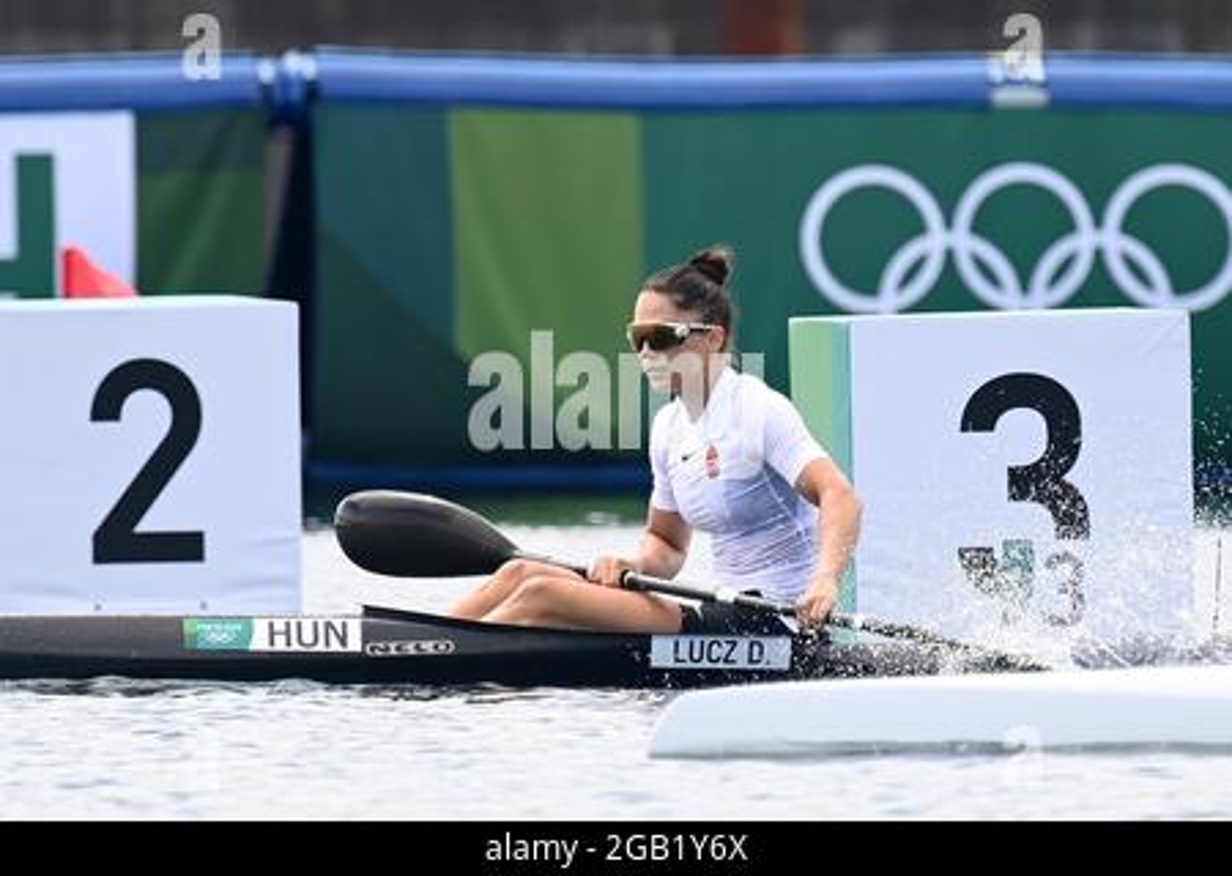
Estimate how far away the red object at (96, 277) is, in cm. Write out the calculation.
Opposite edges: (61, 290), (135, 290)
Real size ≈ 27.3 cm
Apparent size = 135 - 61 = 74 px
Focal length ≈ 3840 px
Depth = focal length · real size / apparent size = 3840 · 27.3 / 74 = 1416.6 cm
